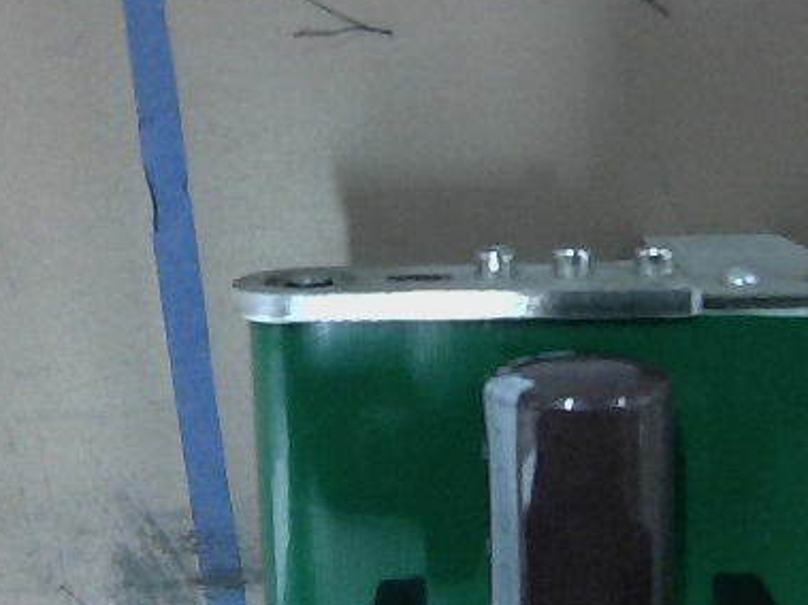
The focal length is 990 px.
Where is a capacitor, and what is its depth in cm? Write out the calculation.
Pixel: (580, 424)
Edges: (491, 535), (668, 535)
Size in pixels = 668 − 491 = 177 px
Real size ≈ 3.0 cm
Distance = focal length × real size ÷ size in pixels = 990 × 3.0 ÷ 177 = 16.8 cm
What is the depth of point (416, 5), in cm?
23.0
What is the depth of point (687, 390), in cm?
17.5
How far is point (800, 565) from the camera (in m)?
0.182
